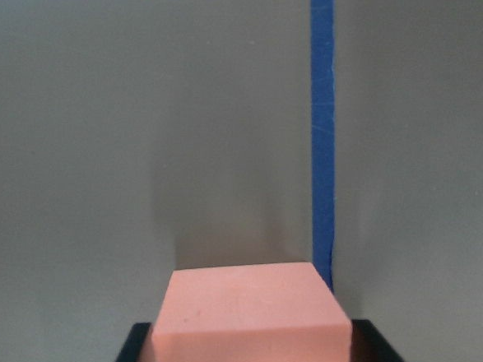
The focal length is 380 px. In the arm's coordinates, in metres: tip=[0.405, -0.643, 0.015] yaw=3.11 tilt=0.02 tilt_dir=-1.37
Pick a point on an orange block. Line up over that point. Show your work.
Orange block: pixel (264, 328)
Going straight down, the gripper lands at: (249, 335)
Error right in the image ≈ 0.002 m
Error up in the image ≈ 0.021 m
Image right, in the arm's axes = (cos(yaw), sin(yaw)) = (cos(3.11), sin(3.11)) = (-1.000, 0.032)
Image up, in the arm's axes = (-sin(yaw), cos(yaw)) = (-0.032, -1.000)
Move = error right · image right + error up · image up = 0.002 · (-1.000, 0.032) + 0.021 · (-0.032, -1.000) = (-0.003, -0.021) m
Goal = tip + move = (0.405, -0.643) + (-0.003, -0.021) = (0.402, -0.664) m
Distance to move = √((-0.003)² + (-0.021)²) = 0.021 m
Already lined up (within 0.02 m)? 0.021 ≥ 0.02, so no
